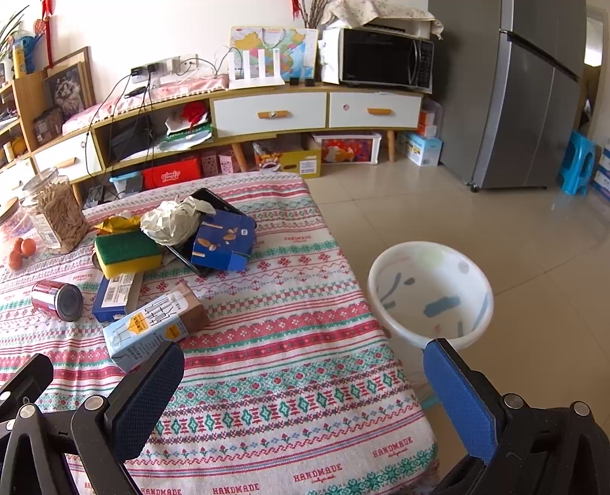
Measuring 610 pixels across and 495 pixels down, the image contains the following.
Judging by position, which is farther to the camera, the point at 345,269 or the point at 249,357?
the point at 345,269

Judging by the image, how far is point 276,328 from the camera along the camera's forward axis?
301 mm

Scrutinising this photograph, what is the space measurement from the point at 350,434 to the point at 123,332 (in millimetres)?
277

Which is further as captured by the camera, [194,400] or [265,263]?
[265,263]

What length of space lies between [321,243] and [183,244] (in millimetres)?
224

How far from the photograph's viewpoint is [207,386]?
24.0cm

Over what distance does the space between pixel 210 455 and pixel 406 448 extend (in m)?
0.197

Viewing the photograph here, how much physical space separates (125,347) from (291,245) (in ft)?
0.969

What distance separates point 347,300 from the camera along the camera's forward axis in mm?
340

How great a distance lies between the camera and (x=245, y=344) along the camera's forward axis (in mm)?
284

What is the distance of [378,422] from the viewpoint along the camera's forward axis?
0.212 m

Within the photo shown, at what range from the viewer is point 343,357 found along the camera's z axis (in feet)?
0.900

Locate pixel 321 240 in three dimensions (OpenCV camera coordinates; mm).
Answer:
(35, -24, 436)

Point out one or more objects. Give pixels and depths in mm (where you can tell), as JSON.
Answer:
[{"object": "white bin", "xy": [431, 293]}, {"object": "carton", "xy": [153, 328]}, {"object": "grey fridge", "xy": [530, 91]}, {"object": "torn blue box", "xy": [223, 244], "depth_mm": 343}, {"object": "blue stool", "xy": [580, 160]}, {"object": "microwave", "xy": [385, 59]}]

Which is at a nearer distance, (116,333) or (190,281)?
(116,333)

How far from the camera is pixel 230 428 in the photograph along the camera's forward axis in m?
0.207

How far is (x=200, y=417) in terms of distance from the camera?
21.2cm

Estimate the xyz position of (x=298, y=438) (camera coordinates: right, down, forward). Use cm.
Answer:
(-0.2, 18.2, 20.3)
